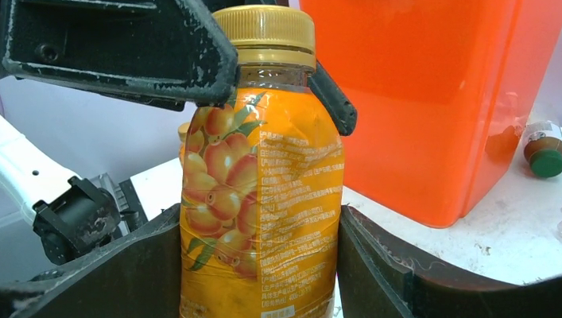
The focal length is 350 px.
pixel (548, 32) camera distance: 41.4 cm
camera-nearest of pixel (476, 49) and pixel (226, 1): Pixel (226, 1)
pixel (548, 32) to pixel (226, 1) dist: 41.6 cm
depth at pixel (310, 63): 11.8 cm
